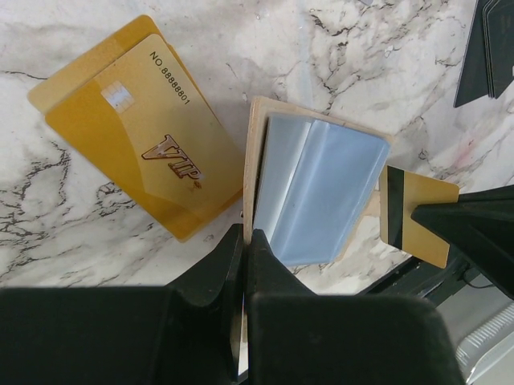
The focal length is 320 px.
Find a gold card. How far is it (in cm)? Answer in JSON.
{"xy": [140, 119], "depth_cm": 13.2}
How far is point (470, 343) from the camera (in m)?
0.595
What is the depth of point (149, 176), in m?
0.145
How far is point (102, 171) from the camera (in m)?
0.134
